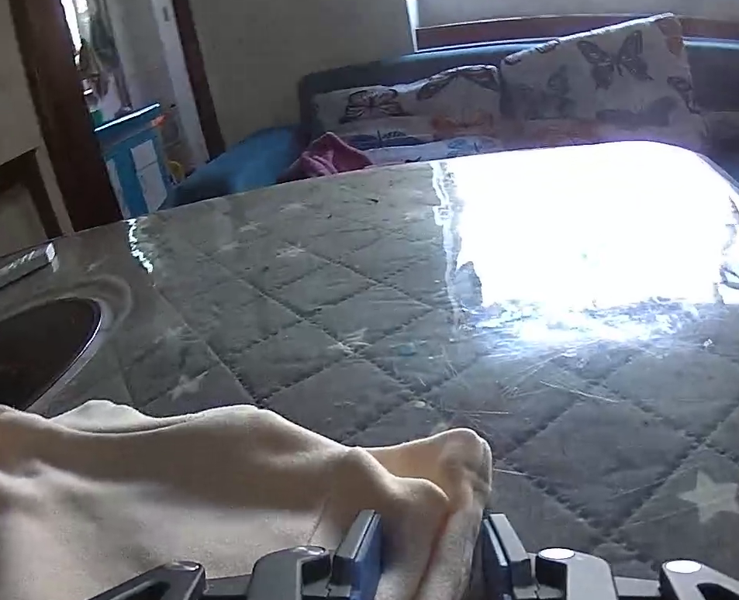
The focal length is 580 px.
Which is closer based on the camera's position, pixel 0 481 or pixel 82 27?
pixel 0 481

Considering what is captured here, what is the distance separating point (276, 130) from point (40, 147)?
1330 mm

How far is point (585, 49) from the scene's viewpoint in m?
1.656

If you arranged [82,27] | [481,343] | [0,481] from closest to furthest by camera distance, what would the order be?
[0,481], [481,343], [82,27]

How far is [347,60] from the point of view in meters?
2.024

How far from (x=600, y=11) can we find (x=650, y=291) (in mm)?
2611

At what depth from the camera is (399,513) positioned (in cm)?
14.8

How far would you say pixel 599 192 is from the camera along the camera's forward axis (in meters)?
0.434

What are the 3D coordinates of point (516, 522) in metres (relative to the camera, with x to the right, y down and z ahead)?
(0.047, 0.070, 0.170)

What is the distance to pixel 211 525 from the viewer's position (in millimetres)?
166

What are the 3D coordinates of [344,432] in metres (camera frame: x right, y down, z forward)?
(-0.010, 0.054, 0.230)

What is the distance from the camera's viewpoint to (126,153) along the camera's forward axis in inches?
127.47

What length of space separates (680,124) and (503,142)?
1.950ft

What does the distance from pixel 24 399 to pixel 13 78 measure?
2658 millimetres

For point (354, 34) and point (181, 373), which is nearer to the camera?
point (181, 373)

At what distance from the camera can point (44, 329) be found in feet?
1.463

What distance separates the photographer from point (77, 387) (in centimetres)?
32.8

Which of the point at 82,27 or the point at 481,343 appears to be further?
the point at 82,27

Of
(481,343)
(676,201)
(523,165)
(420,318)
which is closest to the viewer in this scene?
(481,343)

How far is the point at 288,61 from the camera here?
2054 millimetres

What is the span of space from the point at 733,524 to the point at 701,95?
6.617ft

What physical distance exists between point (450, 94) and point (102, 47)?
10.423 feet

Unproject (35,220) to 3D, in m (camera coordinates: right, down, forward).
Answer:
(-1.659, -0.451, 2.506)
